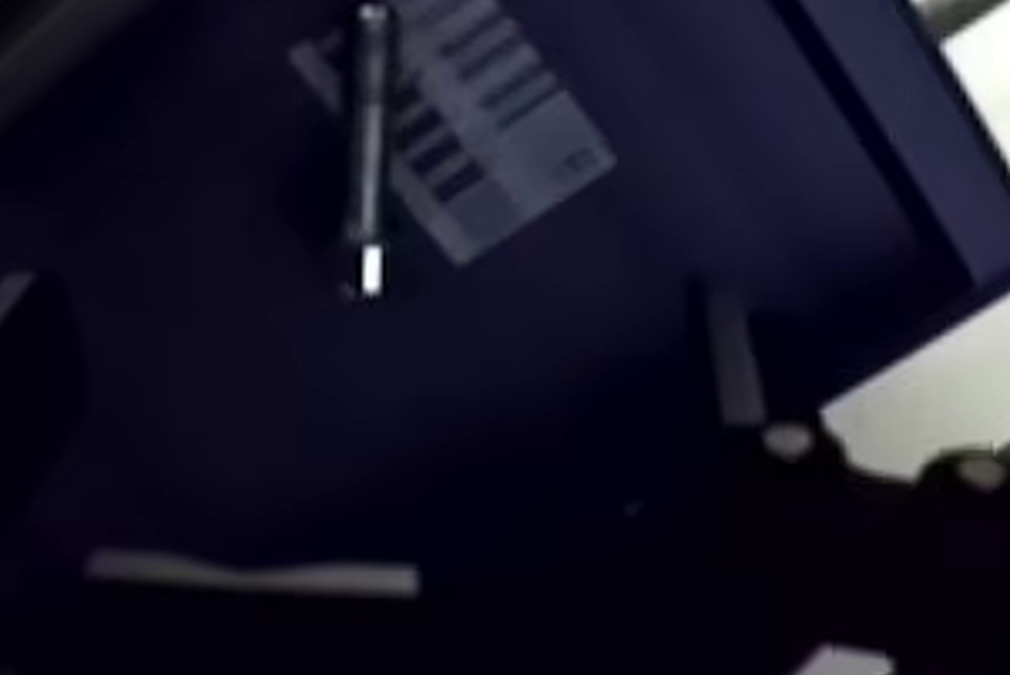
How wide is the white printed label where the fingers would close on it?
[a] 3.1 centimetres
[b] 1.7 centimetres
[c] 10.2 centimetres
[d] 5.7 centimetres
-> [a]
